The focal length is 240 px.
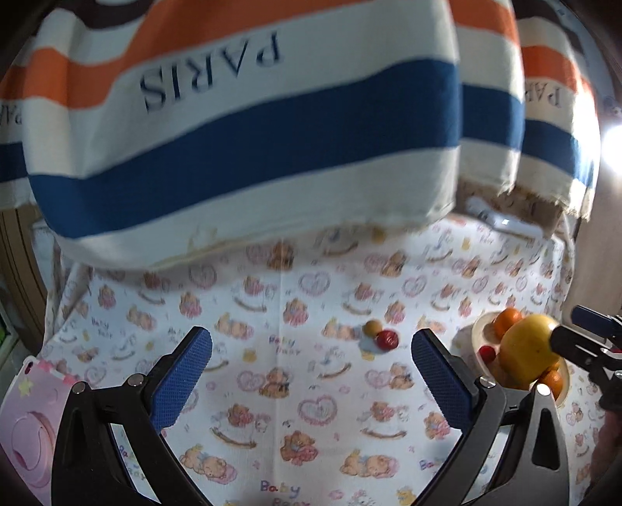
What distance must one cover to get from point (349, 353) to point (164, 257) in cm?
21.4

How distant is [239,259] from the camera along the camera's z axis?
0.255 meters

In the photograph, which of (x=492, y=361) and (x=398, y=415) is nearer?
(x=398, y=415)

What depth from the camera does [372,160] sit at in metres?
0.146

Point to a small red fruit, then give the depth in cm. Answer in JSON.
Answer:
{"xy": [387, 339], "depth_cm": 25.0}

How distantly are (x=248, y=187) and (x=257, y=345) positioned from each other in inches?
6.85

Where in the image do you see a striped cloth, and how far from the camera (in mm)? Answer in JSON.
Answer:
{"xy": [272, 129], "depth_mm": 155}

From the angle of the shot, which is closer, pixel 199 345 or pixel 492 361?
pixel 199 345

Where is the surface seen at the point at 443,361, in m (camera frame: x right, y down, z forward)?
(0.051, 0.039, 0.075)

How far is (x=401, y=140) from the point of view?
0.129 meters

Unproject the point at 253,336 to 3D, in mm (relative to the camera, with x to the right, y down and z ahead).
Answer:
(-66, 90, 265)

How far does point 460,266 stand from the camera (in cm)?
28.2

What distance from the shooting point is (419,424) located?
0.549ft

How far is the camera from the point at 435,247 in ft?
0.861

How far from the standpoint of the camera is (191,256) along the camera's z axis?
0.177 metres

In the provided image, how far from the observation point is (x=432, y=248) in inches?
10.34

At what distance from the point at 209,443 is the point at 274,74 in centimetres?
29.8

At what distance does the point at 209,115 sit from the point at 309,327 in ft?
0.814

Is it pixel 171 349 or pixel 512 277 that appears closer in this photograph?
pixel 171 349
